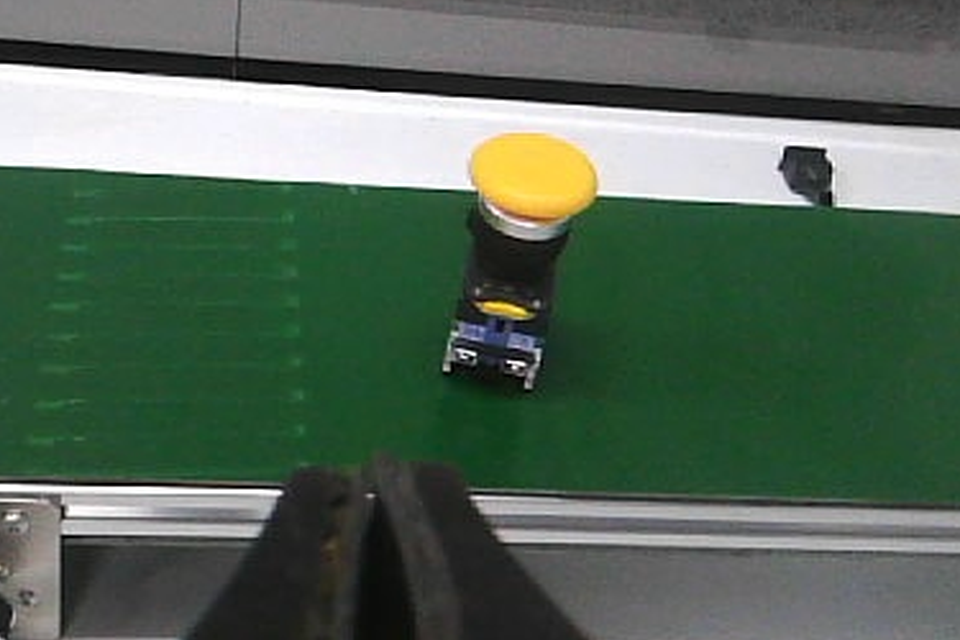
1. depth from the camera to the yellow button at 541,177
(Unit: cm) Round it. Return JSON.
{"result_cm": 35}
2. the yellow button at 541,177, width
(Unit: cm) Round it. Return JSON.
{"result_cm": 3}
